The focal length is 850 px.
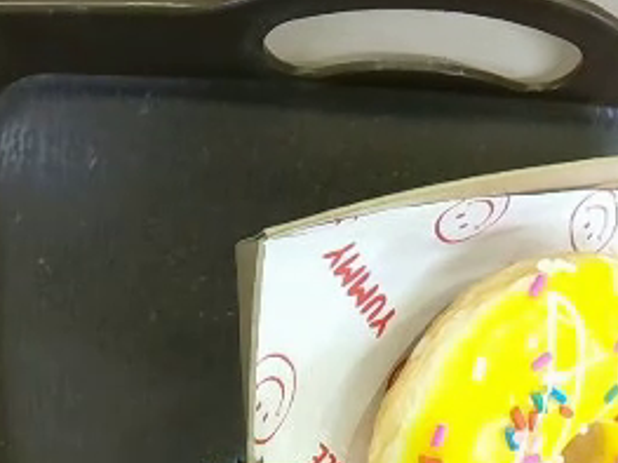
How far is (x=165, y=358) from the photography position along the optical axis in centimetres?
25.0

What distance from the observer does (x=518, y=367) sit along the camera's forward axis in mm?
157

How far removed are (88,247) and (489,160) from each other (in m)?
0.12

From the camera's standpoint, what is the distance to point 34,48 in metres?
0.22

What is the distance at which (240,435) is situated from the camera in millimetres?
256

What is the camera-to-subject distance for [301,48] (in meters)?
0.23

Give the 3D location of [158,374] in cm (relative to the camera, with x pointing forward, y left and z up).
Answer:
(25.1, 4.5, -4.3)

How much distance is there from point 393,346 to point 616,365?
0.05 metres

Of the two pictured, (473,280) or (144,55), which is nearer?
(473,280)

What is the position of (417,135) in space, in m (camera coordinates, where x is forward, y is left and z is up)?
(0.237, -0.030, 0.027)

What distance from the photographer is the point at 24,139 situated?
234 millimetres

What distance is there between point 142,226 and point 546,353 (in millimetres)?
127

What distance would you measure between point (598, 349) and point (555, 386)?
13 mm

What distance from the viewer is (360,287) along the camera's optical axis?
15.4 cm

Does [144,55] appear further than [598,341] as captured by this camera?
Yes

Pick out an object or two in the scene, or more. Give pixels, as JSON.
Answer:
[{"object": "yellow ring", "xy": [541, 431]}]

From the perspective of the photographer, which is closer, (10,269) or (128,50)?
(128,50)

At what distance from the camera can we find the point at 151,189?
0.783ft
